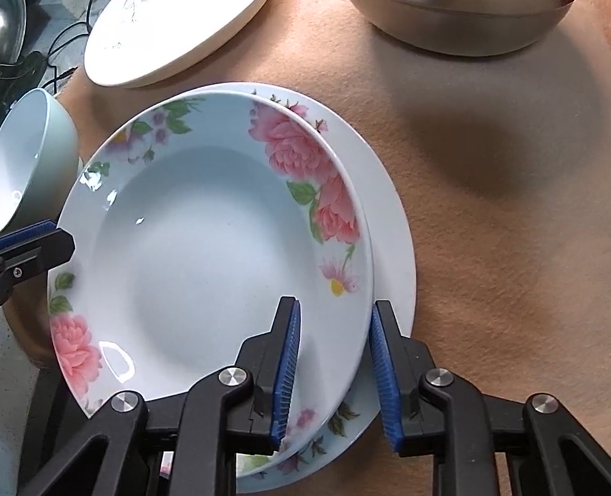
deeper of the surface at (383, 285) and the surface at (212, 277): the surface at (212, 277)
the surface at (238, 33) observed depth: 0.207 m
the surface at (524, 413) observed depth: 0.065 m
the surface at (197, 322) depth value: 0.164 m
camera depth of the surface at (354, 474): 0.141 m
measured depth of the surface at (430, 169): 0.157 m
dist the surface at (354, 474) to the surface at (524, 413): 0.105 m
